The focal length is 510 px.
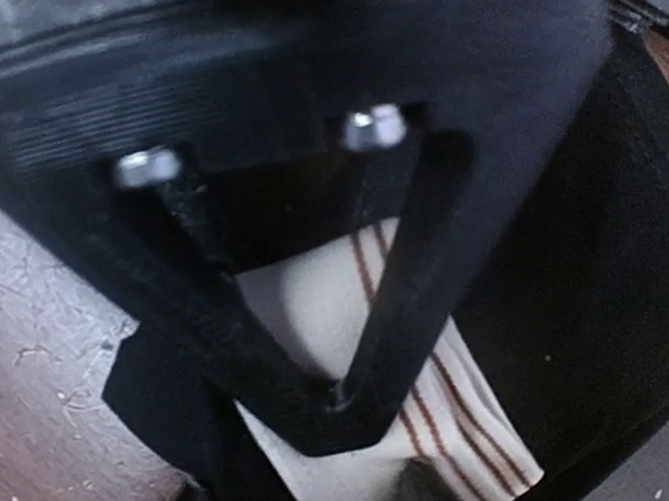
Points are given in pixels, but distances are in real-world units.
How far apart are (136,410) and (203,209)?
49mm

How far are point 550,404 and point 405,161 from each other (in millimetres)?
65

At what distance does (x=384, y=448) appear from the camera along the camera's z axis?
0.100 meters

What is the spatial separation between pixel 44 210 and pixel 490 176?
0.043 meters

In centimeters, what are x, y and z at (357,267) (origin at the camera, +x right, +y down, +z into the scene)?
(0.4, 0.3, 9.6)

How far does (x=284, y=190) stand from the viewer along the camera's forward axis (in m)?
0.096

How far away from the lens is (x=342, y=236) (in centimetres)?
9.6

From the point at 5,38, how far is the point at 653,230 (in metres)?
0.116

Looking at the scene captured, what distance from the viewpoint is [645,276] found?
0.320 ft

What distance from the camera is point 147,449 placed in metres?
0.104

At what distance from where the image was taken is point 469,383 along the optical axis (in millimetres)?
103

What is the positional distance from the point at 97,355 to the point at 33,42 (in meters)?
0.088

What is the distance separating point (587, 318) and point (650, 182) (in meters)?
0.033

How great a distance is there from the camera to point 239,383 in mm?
69

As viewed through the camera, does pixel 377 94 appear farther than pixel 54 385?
No

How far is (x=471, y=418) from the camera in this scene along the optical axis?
102 millimetres

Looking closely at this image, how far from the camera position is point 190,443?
10.4 cm

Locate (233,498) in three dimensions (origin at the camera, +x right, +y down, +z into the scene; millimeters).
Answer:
(-17, 43, 79)

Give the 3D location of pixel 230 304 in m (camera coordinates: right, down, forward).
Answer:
(-0.013, 0.007, 0.061)

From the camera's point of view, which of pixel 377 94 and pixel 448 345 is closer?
pixel 377 94
